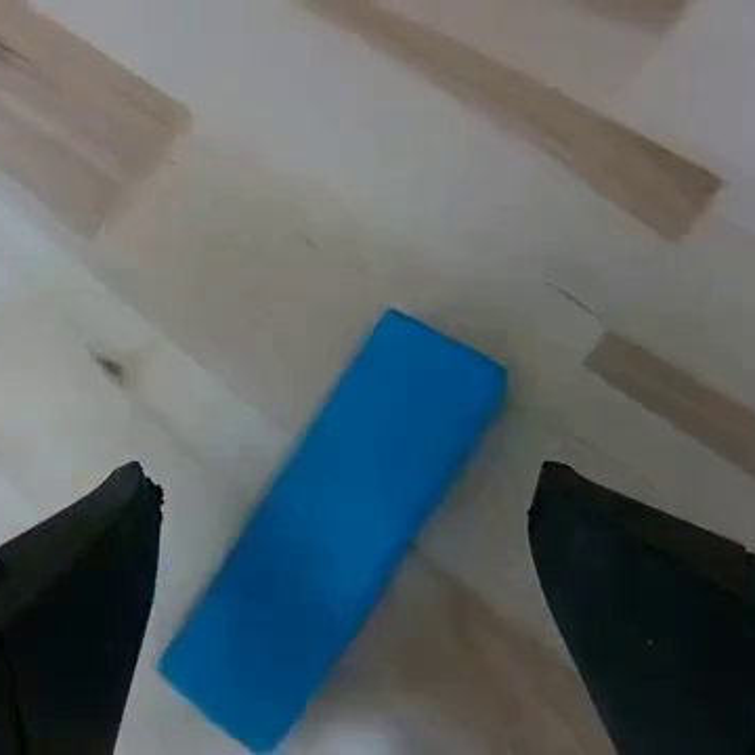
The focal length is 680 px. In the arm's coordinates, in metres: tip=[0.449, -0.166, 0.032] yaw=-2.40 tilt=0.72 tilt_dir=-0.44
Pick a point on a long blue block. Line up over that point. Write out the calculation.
Long blue block: at (363, 481)
Going straight down, the gripper lands at: (346, 505)
Offset right in the picture ≈ 0.003 m
Offset up in the picture ≈ 0.004 m
Picture right, in the arm's axes = (cos(yaw), sin(yaw)) = (cos(-2.40), sin(-2.40)) = (-0.737, -0.675)
Picture up, in the arm's axes = (-sin(yaw), cos(yaw)) = (0.675, -0.737)
Move = offset right * picture right + offset up * picture up = 0.003 * (-0.737, -0.675) + 0.004 * (0.675, -0.737) = (0.000, -0.005) m
Goal = tip + move = (0.449, -0.166) + (0.000, -0.005) = (0.449, -0.171) m
Length of the move = sqrt(0.000^2 + (-0.005)^2) = 0.005 m
Lined up before the move (within 0.02 m)? 0.005 < 0.02, so yes
